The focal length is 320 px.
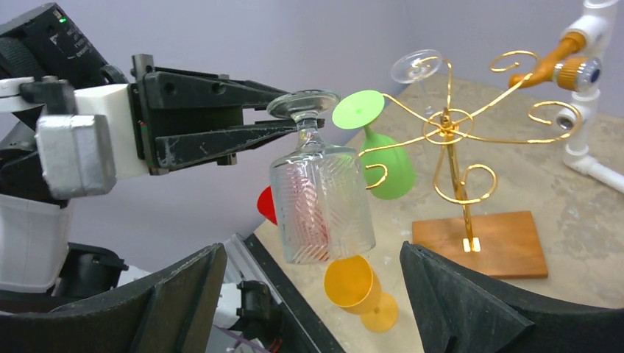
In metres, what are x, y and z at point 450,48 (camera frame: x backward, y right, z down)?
(-0.838, 0.352, -0.349)

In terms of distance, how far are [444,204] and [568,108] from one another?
274mm

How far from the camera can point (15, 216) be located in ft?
1.009

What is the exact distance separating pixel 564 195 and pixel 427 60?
388 millimetres

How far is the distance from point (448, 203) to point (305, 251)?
540 millimetres

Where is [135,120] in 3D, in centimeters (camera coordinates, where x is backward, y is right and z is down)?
(-20.7, -11.9, -3.8)

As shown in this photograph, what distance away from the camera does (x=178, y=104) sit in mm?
206

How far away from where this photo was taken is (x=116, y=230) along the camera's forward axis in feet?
2.252

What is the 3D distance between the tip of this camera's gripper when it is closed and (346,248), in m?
0.068

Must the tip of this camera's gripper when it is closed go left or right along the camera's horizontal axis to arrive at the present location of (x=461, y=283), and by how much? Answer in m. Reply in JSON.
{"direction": "right", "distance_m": 0.045}

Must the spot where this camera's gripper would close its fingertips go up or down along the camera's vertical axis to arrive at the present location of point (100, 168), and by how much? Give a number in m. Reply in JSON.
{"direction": "up", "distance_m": 0.042}

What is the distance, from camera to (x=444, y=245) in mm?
602

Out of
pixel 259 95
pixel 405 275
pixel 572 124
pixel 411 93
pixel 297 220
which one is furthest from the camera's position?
pixel 411 93

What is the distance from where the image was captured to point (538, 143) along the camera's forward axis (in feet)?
2.177

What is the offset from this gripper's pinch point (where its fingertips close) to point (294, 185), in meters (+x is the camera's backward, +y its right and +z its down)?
(-0.067, -0.013, -0.032)

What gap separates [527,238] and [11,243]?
28.20 inches

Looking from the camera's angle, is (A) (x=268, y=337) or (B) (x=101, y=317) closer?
(B) (x=101, y=317)

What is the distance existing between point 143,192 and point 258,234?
0.301 meters

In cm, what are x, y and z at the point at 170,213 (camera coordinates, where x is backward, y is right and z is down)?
(-74.0, -34.3, 7.8)

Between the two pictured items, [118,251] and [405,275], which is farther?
[118,251]

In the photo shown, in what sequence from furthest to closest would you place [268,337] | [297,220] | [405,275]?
[268,337] > [297,220] > [405,275]

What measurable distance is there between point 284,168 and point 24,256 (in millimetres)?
335

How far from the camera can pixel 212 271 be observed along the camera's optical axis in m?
0.128

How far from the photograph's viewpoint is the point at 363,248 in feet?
0.704

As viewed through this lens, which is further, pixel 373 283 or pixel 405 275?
pixel 373 283

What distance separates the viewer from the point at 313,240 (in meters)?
0.210

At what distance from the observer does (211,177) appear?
75.9 cm
